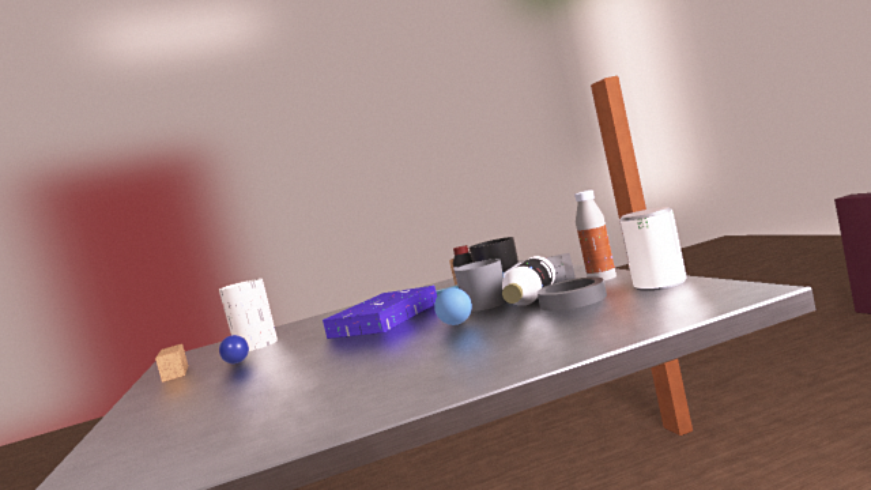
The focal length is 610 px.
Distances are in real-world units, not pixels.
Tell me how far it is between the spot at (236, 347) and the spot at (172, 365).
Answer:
4.8 in
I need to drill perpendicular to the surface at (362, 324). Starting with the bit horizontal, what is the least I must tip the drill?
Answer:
0 deg
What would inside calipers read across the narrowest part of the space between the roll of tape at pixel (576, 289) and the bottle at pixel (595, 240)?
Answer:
2.8 in
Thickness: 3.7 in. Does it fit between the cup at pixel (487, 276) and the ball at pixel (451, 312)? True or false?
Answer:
false
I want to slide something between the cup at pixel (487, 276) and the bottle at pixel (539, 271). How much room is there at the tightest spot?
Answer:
0.6 in
